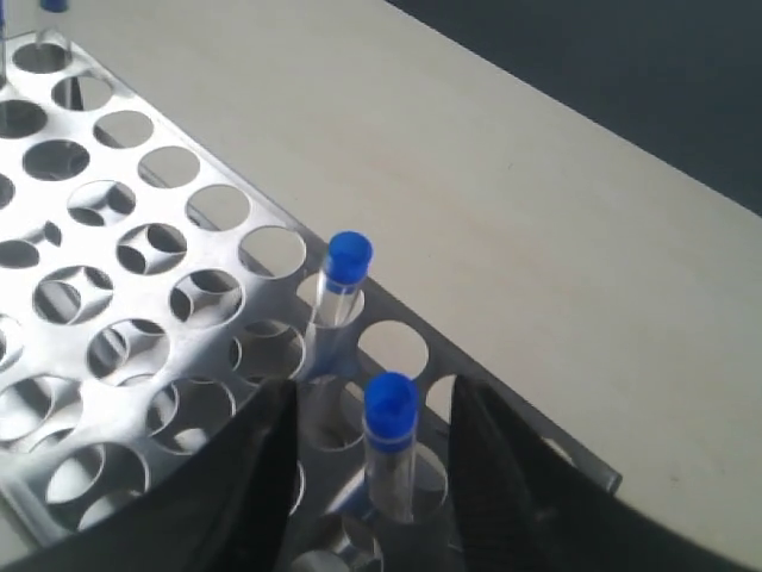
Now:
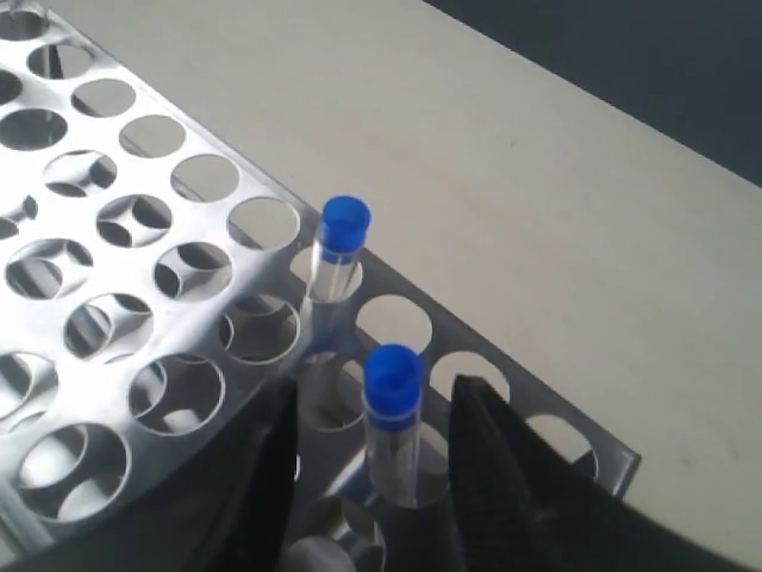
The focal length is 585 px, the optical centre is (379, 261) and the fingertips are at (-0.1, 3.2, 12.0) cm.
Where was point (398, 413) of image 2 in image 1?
[395, 436]
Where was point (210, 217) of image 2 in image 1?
[222, 244]
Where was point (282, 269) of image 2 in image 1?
[289, 295]
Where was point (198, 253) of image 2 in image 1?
[210, 278]
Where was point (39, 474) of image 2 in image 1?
[62, 491]
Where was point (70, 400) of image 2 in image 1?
[90, 421]
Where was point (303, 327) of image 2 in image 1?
[307, 350]
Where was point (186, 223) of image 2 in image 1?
[199, 250]
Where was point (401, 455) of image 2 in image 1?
[398, 474]
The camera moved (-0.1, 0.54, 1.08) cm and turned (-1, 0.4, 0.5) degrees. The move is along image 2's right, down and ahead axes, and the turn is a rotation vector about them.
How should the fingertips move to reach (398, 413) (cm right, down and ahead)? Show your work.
In image 1: (395, 436)
Lens distortion: small
Corrected for the turn = (395, 436) rotated by (1, -0.4, -0.5) degrees = (392, 425)
Parallax in y = 425 - 413 = 12 px
Pixels from centre = 425 - 261 = 164 px
Depth = (focal length × move down - pixels from centre × move ahead) / parallax = (585 × 0.54 - 164 × 1.08) / 12 = (315.9 - 177.12) / 12 = 138.78 / 12 = 11.6 cm
Right of the camera = (x - centre x) × depth / focal length = (398 - 379) × 11.6 / 585 = 0.4 cm
Down from the camera = (y - centre y) × depth / focal length = (413 - 261) × 11.6 / 585 = 3.0 cm
From the fingertips = (right, down, depth) - fingertips = (0.4, 3.0, 11.6) - (-0.1, 3.2, 12.0) = (0.5, -0.2, -0.4) cm
Would the fingertips close on that exact spot? yes
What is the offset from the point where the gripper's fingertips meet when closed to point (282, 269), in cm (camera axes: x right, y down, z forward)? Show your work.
In image 1: (289, 295)
Lens distortion: small
Corrected for the turn = (289, 295) rotated by (1, -0.4, -0.5) degrees = (285, 286)
Parallax in y = 286 - 269 = 17 px
Pixels from centre = 286 - 261 = 25 px
Depth = (focal length × move down - pixels from centre × move ahead) / parallax = (585 × 0.54 - 25 × 1.08) / 17 = (315.9 - 27) / 17 = 288.9 / 17 = 17.0 cm
Right of the camera = (x - centre x) × depth / focal length = (282 - 379) × 17.0 / 585 = -2.8 cm
Down from the camera = (y - centre y) × depth / focal length = (269 - 261) × 17.0 / 585 = 0.2 cm
From the fingertips = (right, down, depth) - fingertips = (-2.8, 0.2, 17.0) - (-0.1, 3.2, 12.0) = (-2.7, -3.0, 5.0) cm
Would the fingertips close on that exact spot? no
